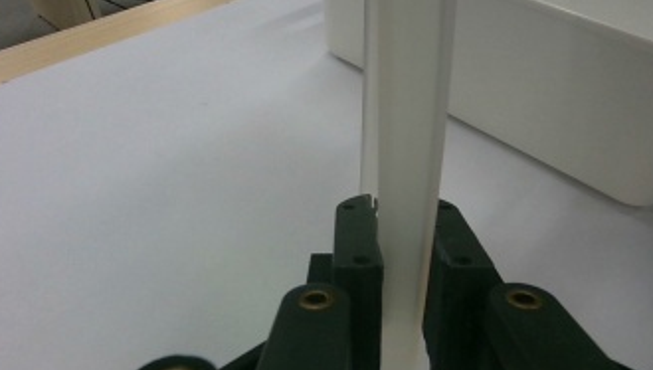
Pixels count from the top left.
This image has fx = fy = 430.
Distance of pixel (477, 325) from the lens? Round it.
Close to 8 cm.
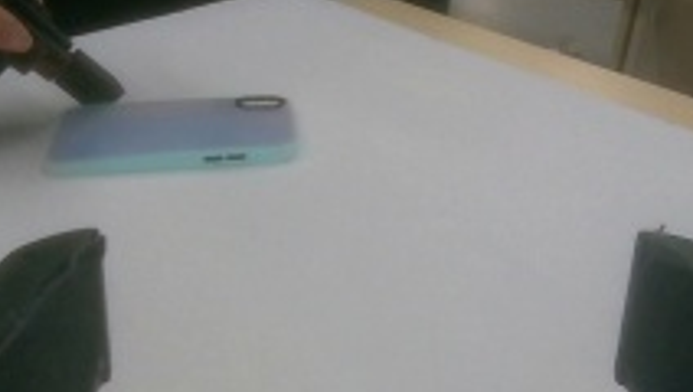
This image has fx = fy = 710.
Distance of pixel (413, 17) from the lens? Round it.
Close to 68 cm.
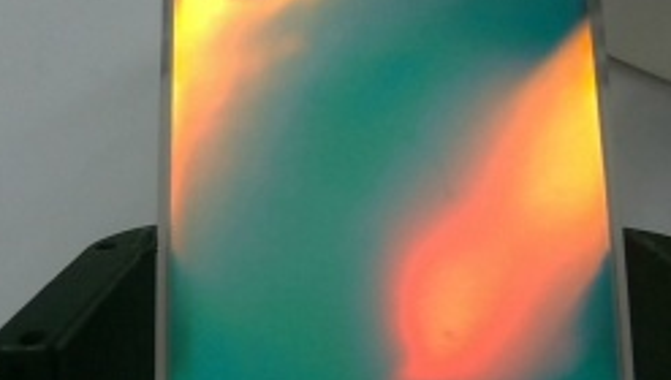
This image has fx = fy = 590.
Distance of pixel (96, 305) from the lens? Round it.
Close to 7 cm.
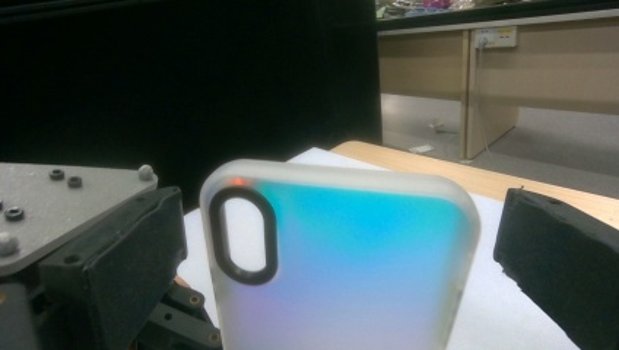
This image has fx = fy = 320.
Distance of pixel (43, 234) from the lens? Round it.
Close to 10 cm.
